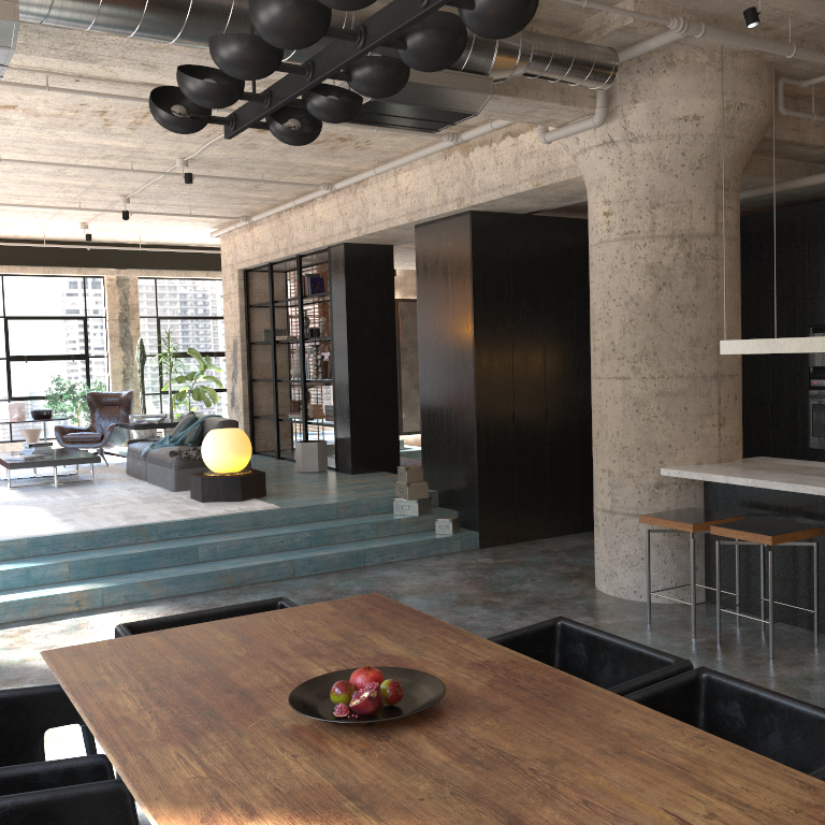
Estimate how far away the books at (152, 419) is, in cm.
1164.3
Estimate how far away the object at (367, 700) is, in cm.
259.8
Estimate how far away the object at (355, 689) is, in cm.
266.7
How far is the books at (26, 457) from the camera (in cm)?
1020.0
